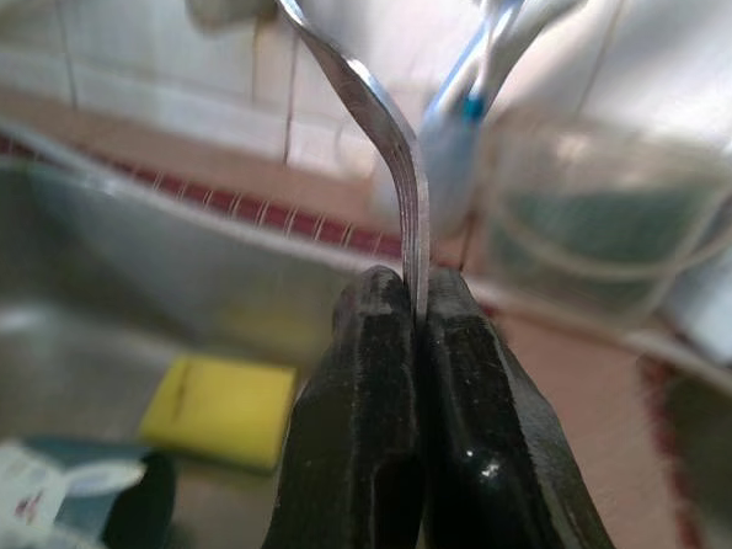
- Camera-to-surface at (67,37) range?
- 0.370 m
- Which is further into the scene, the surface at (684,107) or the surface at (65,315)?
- the surface at (65,315)
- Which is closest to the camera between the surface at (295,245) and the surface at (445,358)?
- the surface at (445,358)
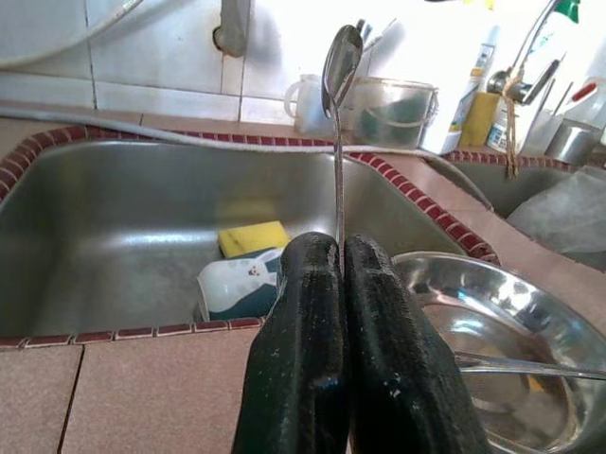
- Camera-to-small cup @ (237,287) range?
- 0.392 m
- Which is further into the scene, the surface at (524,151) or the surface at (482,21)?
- the surface at (524,151)
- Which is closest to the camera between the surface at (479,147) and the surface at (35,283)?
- the surface at (35,283)
